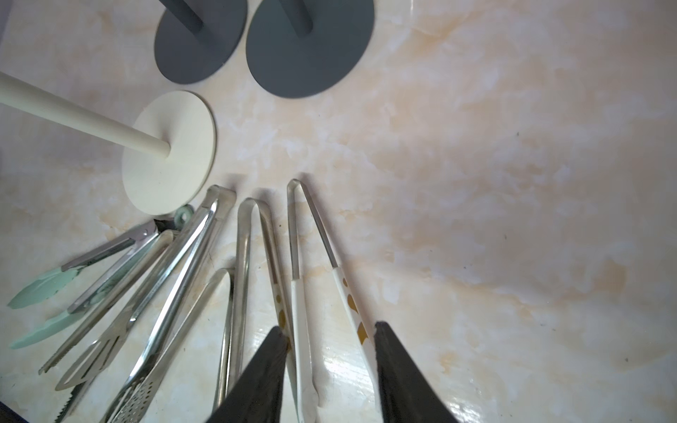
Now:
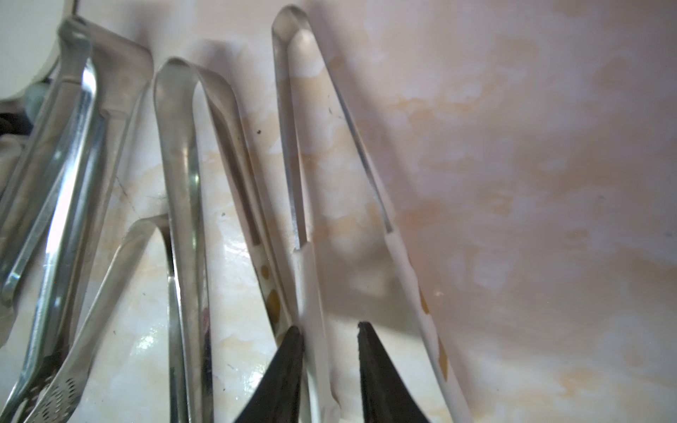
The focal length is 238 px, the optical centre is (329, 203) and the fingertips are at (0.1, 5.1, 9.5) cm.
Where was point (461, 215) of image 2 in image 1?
[372, 262]
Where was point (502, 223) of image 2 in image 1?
[391, 265]
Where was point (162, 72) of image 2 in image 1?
[242, 202]
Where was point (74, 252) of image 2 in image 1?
[179, 295]
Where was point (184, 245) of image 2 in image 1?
[239, 283]
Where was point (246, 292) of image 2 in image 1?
[267, 313]
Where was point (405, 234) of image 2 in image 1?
[347, 273]
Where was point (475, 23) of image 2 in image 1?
[366, 180]
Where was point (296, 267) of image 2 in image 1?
[292, 293]
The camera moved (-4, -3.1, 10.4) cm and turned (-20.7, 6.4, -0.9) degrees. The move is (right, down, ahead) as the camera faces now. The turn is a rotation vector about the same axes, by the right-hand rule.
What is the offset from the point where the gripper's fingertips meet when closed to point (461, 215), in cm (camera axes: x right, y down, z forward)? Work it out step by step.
In image 1: (372, 262)
Lens distortion: small
Without the rotation = (372, 262) rotated by (20.7, -6.4, 0.9) degrees = (344, 175)
Parallax in x = 344 - 461 = -117 px
Pixels from centre = 344 - 329 = 15 px
Depth = (focal length × move right - pixels from centre × move ahead) / parallax = (238 × (-4) - 15 × 10.4) / (-117) = (-952 - 156) / (-117) = -1108 / (-117) = 9.5 cm
Right of the camera = (x - centre x) × depth / focal length = (461 - 329) × 9.5 / 238 = 5.3 cm
Down from the camera = (y - centre y) × depth / focal length = (215 - 203) × 9.5 / 238 = 0.5 cm
From the fingertips = (right, down, depth) - fingertips = (5.3, 0.5, 9.5) - (0.1, 5.1, 9.5) = (5.2, -4.6, 0.0) cm
Between the fingers? no
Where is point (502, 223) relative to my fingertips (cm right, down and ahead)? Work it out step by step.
In image 1: (391, 265)
Lens distortion: small
Without the rotation = (391, 265) rotated by (20.7, -6.4, 0.9) degrees = (362, 178)
Parallax in x = 362 - 502 = -140 px
Pixels from centre = 362 - 329 = 33 px
Depth = (focal length × move right - pixels from centre × move ahead) / parallax = (238 × (-4) - 33 × 10.4) / (-140) = (-952 - 343.2) / (-140) = -1295.2 / (-140) = 9.3 cm
Right of the camera = (x - centre x) × depth / focal length = (502 - 329) × 9.3 / 238 = 6.8 cm
Down from the camera = (y - centre y) × depth / focal length = (223 - 203) × 9.3 / 238 = 0.8 cm
From the fingertips = (right, down, depth) - fingertips = (6.8, 0.8, 9.3) - (0.1, 5.1, 9.5) = (6.7, -4.3, -0.2) cm
Between the fingers? no
